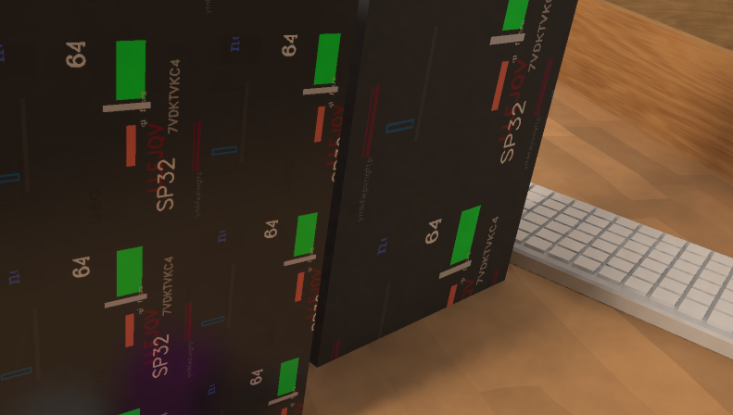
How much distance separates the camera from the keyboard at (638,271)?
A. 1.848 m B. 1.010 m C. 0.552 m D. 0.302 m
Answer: C
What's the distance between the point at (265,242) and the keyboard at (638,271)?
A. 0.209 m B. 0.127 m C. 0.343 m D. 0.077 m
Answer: C
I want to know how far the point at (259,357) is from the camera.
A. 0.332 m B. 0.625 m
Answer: A
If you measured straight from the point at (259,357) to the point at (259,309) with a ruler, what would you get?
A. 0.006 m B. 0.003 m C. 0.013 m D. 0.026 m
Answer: D
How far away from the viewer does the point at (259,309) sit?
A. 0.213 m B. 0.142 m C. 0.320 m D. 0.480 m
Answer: C
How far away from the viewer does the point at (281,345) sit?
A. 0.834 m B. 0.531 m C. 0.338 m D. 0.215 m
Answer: C
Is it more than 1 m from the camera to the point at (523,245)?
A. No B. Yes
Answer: A
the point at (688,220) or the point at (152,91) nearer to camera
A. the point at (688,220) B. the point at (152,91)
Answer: B
